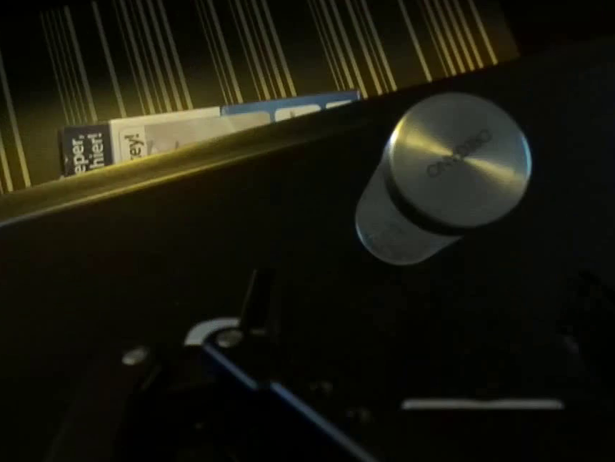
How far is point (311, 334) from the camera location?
23.7 cm

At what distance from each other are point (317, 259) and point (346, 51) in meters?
0.29

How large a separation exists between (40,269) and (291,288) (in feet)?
0.37

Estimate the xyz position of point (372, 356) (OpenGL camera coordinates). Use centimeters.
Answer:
(3.0, -5.7, -23.7)

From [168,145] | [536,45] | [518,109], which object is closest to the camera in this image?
[518,109]

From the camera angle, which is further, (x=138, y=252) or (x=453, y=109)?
(x=138, y=252)

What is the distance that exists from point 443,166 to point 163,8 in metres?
0.40

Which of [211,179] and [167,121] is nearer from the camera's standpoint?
[211,179]

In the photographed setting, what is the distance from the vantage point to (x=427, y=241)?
185 mm

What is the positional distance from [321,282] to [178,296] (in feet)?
0.21

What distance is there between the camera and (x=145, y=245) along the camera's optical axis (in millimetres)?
240

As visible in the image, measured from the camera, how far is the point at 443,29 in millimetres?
481

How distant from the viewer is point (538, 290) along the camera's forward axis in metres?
0.25

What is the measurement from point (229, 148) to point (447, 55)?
303 millimetres

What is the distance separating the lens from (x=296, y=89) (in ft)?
1.53

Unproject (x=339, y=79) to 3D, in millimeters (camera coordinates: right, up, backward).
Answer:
(29, 135, -469)

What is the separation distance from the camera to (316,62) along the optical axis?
471 mm

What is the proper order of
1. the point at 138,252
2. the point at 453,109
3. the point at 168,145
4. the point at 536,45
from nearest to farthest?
the point at 453,109
the point at 138,252
the point at 168,145
the point at 536,45

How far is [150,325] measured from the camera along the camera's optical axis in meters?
0.23

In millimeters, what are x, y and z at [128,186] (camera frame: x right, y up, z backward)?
(-83, 21, -245)

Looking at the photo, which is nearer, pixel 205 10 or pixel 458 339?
pixel 458 339

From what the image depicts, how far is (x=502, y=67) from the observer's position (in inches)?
10.60

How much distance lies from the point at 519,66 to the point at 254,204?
155mm
